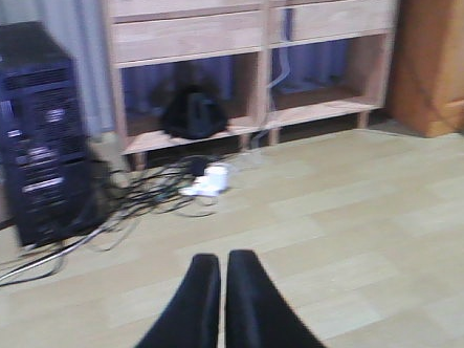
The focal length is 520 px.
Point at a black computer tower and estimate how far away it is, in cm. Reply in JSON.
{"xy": [24, 70], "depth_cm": 138.6}
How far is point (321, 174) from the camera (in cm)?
201.1
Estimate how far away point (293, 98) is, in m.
2.397
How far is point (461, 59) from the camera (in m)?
2.142
